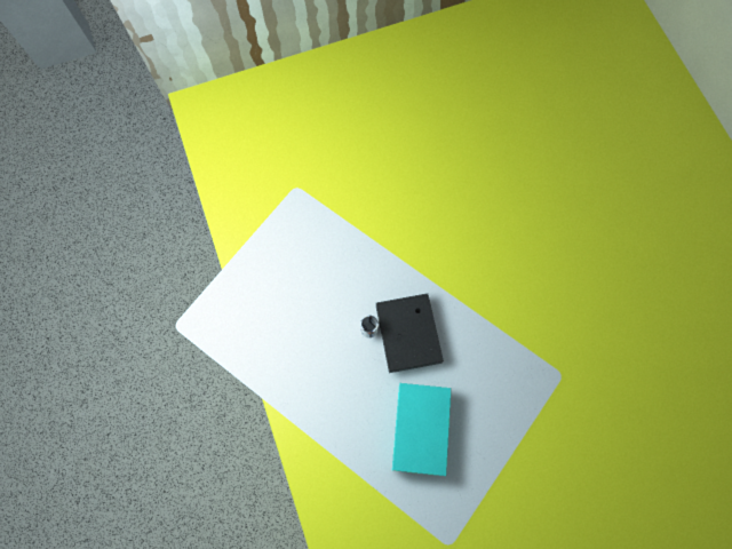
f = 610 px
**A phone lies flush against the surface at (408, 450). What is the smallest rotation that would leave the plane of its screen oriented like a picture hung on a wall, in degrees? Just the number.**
90

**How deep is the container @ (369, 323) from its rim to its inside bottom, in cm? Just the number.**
5

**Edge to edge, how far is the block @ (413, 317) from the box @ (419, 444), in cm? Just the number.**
2

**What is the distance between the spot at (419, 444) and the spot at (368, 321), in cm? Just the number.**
23

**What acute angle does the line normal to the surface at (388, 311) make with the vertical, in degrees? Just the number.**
0

